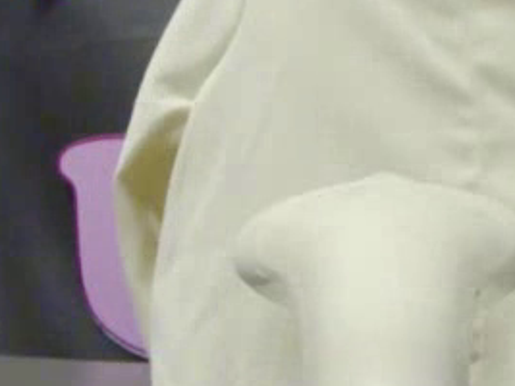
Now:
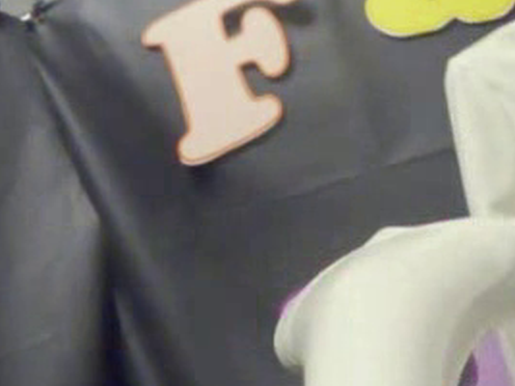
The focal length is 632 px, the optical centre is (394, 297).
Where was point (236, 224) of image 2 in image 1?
[57, 57]
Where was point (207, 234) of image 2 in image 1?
[28, 61]
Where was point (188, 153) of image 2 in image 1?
out of view
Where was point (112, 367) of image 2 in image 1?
out of view
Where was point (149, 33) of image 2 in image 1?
out of view
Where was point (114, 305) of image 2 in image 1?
out of view
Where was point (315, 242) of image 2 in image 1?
[105, 100]
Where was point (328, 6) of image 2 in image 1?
out of view
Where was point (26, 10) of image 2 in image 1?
out of view
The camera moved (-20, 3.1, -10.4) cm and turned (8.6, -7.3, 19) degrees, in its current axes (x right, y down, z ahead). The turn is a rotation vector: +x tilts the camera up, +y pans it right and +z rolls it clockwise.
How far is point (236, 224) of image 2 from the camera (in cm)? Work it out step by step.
Match in image 1: (57, 57)
Lens distortion: too large to triangulate
Estimated depth ≈ 83.8 cm
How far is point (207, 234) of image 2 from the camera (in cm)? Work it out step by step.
Match in image 1: (28, 61)
Lens distortion: too large to triangulate
Estimated depth ≈ 84.3 cm
